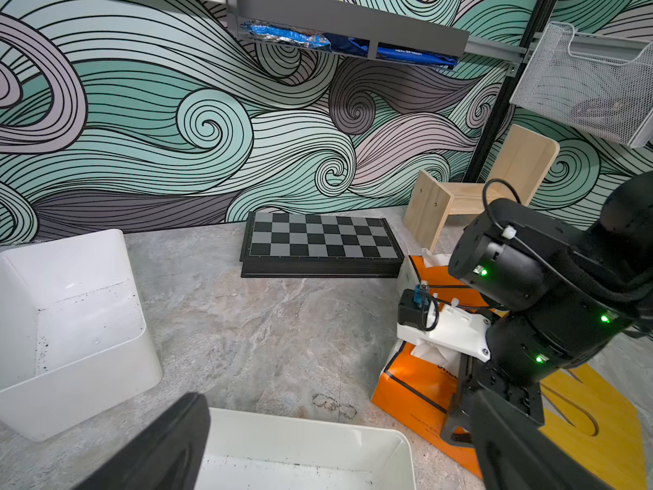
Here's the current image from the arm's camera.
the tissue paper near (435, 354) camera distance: 11.9 inches
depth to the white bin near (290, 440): 10.4 inches
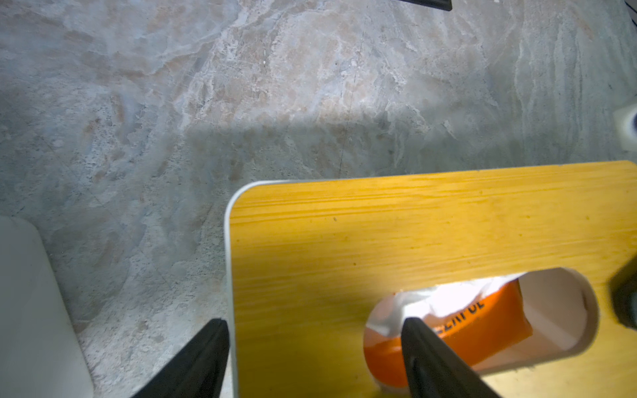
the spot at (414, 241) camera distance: 3.8 inches
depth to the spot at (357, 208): 3.7 inches
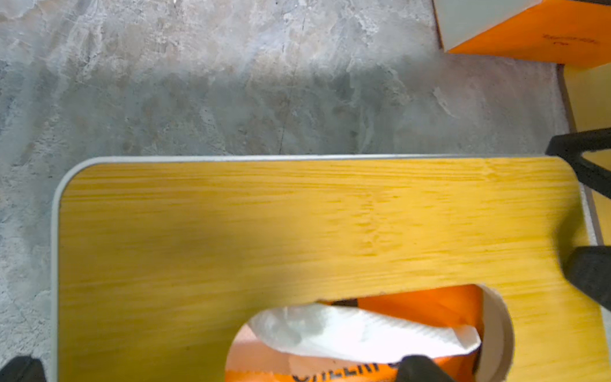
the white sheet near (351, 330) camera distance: 6.1 inches
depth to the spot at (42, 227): 6.8 inches
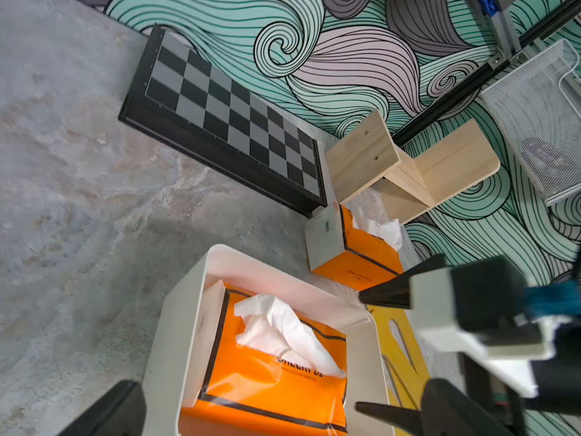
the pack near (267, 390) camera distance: 9.0 inches
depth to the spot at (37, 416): 7.2 inches
